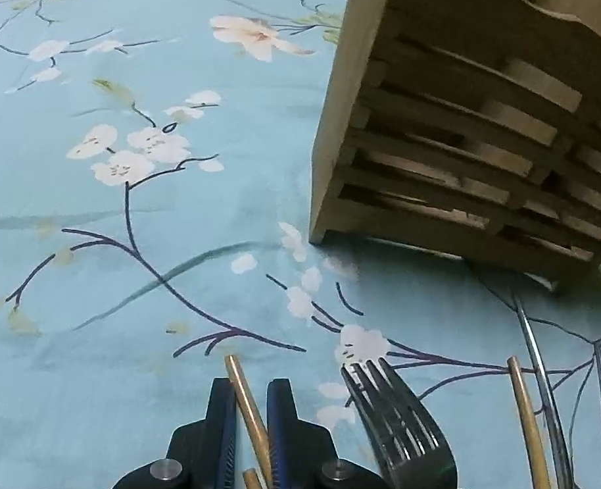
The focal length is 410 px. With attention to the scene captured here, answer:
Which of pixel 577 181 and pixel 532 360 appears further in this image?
pixel 532 360

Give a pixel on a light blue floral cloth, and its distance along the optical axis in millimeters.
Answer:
(15, 233), 132 millimeters

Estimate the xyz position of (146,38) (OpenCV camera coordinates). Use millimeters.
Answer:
(-95, -138, 228)

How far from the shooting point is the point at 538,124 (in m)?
0.102

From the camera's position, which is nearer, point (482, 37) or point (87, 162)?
point (482, 37)

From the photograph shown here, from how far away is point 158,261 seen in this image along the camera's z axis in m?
0.139

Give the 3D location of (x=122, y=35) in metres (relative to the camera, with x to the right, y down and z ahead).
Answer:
(-0.112, -0.143, 0.227)

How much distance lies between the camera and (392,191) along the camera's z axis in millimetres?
135

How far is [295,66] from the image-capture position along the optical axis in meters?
0.232

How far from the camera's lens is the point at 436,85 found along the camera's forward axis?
0.322 ft

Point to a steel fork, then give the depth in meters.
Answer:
(403, 438), 0.121 meters

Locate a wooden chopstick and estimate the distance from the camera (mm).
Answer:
[248, 415], 115 mm

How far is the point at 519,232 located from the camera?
14.9 centimetres

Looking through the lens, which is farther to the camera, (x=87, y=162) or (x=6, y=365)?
(x=87, y=162)

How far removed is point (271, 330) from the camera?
0.134 meters

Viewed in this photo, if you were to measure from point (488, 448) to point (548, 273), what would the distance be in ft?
0.279

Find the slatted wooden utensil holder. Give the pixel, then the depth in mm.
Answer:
(495, 101), 99 mm

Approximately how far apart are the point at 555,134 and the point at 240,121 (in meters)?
0.140

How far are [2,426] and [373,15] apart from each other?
162mm

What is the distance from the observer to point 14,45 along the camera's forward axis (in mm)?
211
